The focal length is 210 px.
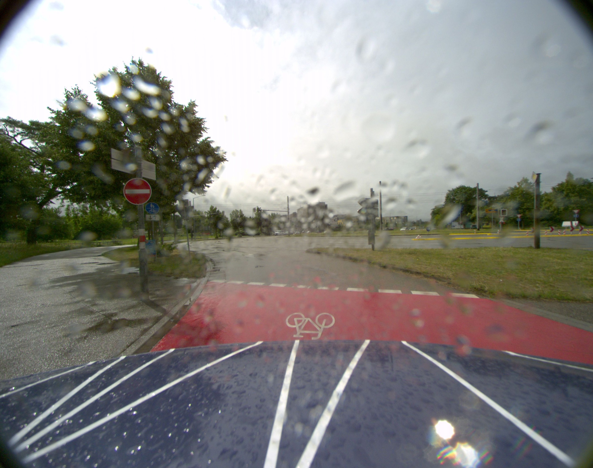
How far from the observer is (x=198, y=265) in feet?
33.1

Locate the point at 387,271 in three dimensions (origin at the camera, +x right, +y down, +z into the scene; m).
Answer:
(3.10, 1.21, 7.22)

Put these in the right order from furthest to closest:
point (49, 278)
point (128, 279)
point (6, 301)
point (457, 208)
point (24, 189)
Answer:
point (457, 208) > point (24, 189) > point (49, 278) > point (128, 279) > point (6, 301)

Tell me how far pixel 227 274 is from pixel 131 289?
3013mm

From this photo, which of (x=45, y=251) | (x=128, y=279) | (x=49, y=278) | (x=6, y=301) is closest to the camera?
(x=6, y=301)

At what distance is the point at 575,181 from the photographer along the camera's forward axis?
4527 centimetres

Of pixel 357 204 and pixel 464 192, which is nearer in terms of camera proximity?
pixel 357 204

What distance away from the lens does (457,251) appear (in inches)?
422

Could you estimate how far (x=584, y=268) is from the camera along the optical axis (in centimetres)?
614

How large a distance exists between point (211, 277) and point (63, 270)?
814 cm

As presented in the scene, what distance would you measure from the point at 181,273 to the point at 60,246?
86.3 ft

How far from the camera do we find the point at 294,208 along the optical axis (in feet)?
147

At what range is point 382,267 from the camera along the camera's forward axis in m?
7.39

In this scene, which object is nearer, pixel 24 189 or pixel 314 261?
pixel 314 261

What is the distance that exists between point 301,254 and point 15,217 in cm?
2238

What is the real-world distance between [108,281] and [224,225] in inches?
2185

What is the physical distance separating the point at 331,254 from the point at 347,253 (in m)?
0.84

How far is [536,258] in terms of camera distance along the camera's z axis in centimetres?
788

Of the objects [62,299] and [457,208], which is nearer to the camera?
[62,299]

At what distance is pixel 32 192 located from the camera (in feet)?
52.5

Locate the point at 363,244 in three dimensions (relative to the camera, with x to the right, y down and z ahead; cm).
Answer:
(561, 70, 1780)

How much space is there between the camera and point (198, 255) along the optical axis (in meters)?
13.6

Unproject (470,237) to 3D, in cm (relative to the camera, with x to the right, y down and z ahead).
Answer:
(1587, 16, 1916)
